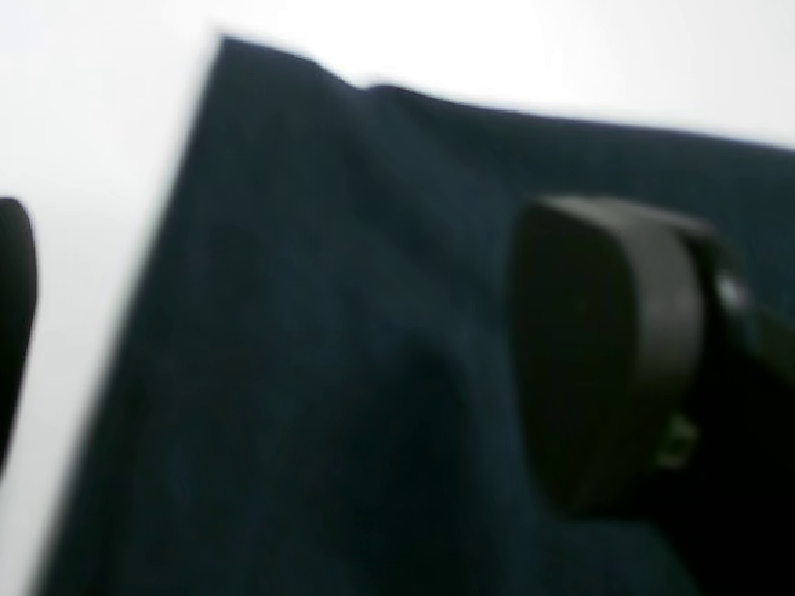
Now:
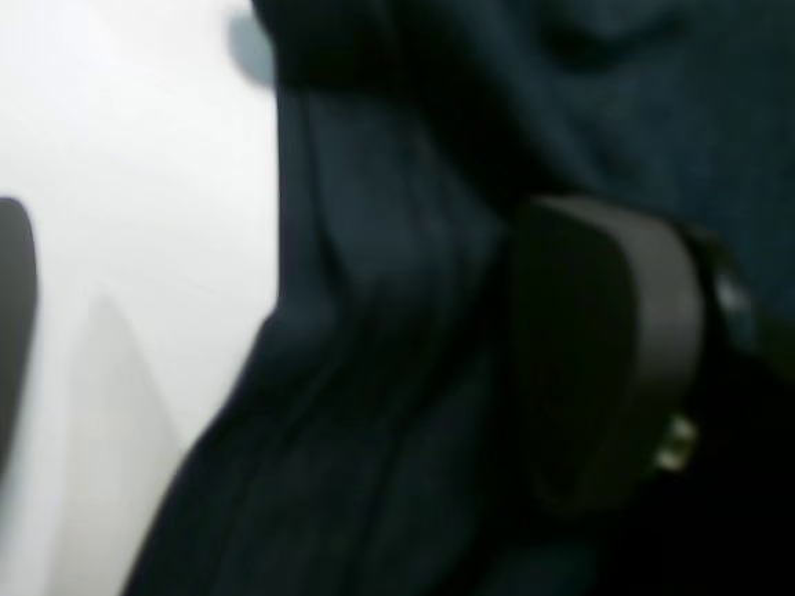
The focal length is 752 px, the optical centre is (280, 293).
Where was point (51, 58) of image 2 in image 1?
[110, 126]
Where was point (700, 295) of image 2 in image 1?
on the gripper
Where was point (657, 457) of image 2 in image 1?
on the gripper
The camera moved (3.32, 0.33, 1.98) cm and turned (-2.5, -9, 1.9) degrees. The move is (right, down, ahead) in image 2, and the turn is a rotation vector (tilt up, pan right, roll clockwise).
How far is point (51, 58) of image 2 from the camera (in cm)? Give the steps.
Same point in image 1: (110, 126)
Lens distortion: small
Without the rotation = (110, 126) rotated by (2.5, 9, -1.9) degrees = (224, 99)
Disparity in x = 224 − 51 = 173 px
Pixels from centre = 224 − 280 = -56 px
Depth = (focal length × move right − pixels from centre × move ahead) ÷ disparity = (752 × 3.32 − (-56) × 1.98) ÷ 173 = (2496.64 − (-110.88)) ÷ 173 = 2607.52 ÷ 173 = 15.1 cm
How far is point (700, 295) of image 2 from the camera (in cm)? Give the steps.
Same point in image 1: it moves with the camera, so can't triangulate
Depth ≈ 7.4 cm
